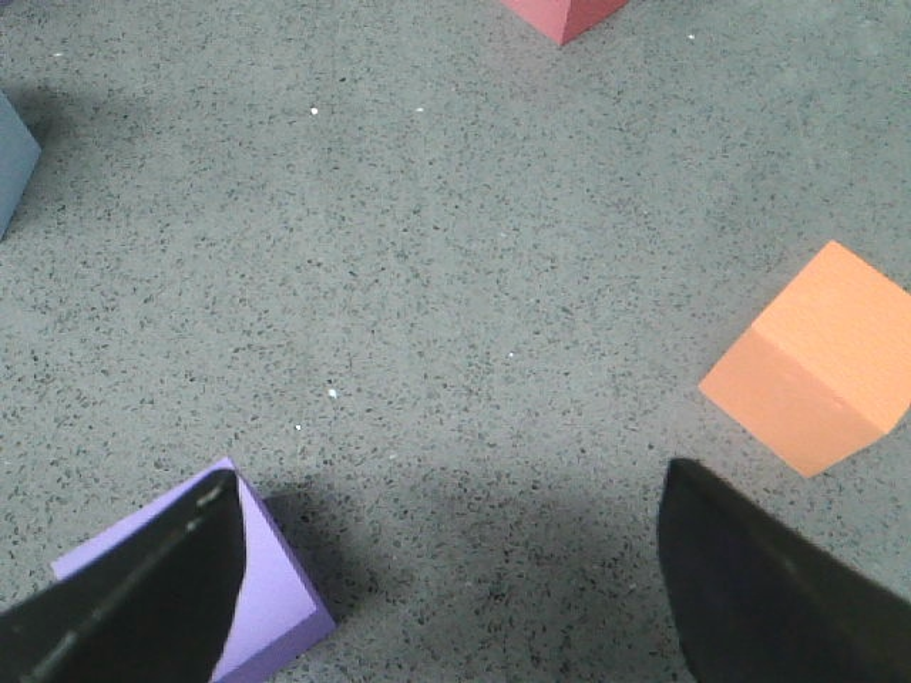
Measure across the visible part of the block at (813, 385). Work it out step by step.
Physical size ≈ 8.2 cm
Edge pixels: (763, 442), (900, 287)
Apparent size = √((900 - 763)² + (442 - 287)²) = 207 px
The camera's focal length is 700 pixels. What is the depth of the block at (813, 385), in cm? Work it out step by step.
Depth = focal length × physical size / apparent size = 700 × 8.2 / 207 = 27.7 cm
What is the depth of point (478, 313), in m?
0.336
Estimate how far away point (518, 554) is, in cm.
28.6
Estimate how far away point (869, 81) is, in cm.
42.3
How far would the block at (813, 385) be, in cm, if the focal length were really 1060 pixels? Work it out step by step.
Depth = focal length × physical size / apparent size = 1060 × 8.2 / 207 = 42.0 cm
